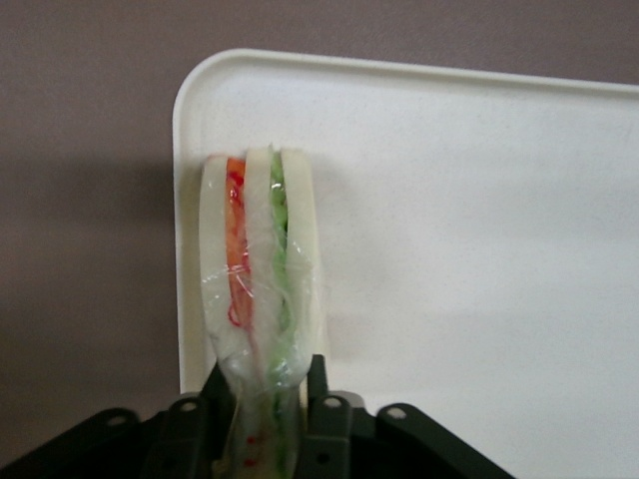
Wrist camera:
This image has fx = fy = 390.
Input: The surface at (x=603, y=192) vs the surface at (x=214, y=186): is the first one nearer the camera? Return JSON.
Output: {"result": false}
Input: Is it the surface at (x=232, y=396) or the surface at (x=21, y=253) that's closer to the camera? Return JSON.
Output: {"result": "surface at (x=232, y=396)"}
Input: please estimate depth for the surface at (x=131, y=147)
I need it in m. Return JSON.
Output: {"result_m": 0.193}
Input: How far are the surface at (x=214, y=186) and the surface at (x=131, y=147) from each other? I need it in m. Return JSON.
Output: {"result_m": 0.071}
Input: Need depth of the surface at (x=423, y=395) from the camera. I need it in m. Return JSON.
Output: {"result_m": 0.239}
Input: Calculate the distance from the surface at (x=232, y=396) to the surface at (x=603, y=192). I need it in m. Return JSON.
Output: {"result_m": 0.221}
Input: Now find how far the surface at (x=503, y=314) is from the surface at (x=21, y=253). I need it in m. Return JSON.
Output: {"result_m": 0.270}
